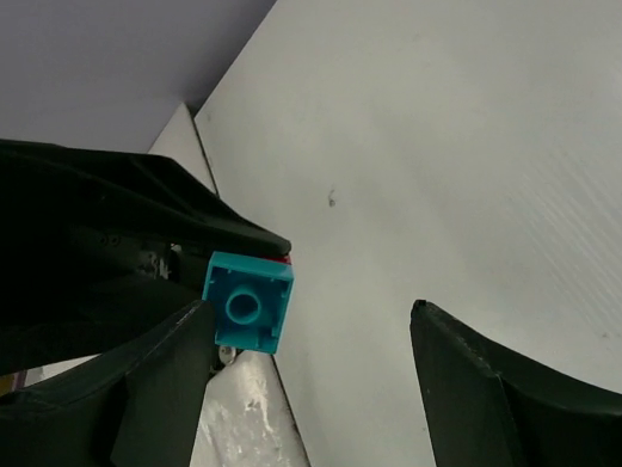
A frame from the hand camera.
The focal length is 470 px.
The teal brick at column 248, row 303 has a depth from the camera of 177 mm.
The actual distance between the teal brick at column 248, row 303 and the point at column 390, row 160 is close to 262 mm.
Between the point at column 521, row 330 and the point at column 170, row 238, the one that lies farther from the camera is the point at column 521, row 330.
The camera sees the point at column 151, row 90 at a depth of 650 mm.
From the lens, the point at column 493, row 16 is about 363 mm away.
Looking at the point at column 487, row 319 and the point at column 390, row 160, what sits nearer the lens is the point at column 487, row 319.
